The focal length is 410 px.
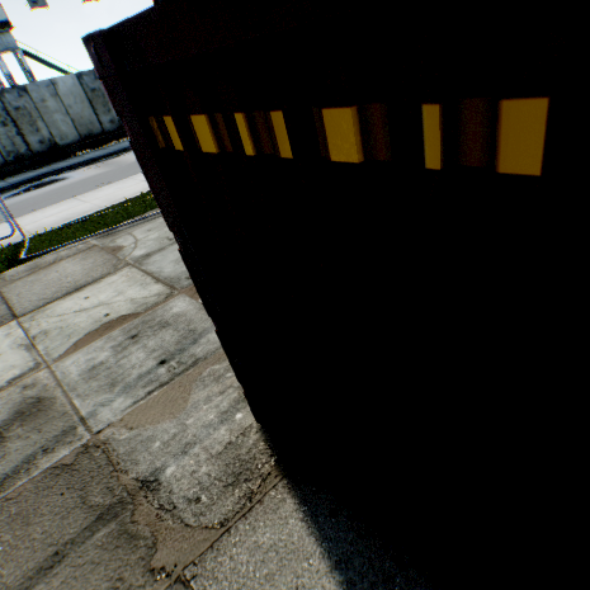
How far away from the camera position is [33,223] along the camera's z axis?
41.3 ft

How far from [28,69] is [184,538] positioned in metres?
30.4

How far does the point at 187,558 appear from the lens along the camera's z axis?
2848mm

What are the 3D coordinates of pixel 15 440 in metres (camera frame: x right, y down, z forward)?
(-2.92, 1.57, 4.47)

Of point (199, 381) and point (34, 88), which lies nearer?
point (199, 381)

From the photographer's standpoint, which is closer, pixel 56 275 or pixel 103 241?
pixel 56 275

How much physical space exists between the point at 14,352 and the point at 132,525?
4.15 m

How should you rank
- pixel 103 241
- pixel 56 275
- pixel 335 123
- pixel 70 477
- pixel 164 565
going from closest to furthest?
pixel 335 123 → pixel 164 565 → pixel 70 477 → pixel 56 275 → pixel 103 241

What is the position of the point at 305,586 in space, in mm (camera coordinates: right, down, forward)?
(67, 1893, 2469)

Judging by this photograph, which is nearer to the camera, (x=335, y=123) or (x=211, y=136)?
(x=335, y=123)

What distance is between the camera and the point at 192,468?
3536mm

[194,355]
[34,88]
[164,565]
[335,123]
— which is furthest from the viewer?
[34,88]

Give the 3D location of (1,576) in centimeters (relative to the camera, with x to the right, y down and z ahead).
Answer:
(-221, 216, 313)

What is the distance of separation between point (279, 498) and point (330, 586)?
2.54ft

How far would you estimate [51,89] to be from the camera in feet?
73.6

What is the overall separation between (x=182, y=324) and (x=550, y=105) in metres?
5.37

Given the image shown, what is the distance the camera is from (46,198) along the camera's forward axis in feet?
53.9

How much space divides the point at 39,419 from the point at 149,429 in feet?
4.88

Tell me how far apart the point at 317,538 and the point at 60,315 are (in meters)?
5.87

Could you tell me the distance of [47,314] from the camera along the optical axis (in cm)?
706

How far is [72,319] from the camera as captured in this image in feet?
21.9

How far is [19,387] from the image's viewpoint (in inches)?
211

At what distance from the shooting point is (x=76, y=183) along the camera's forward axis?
58.3 ft
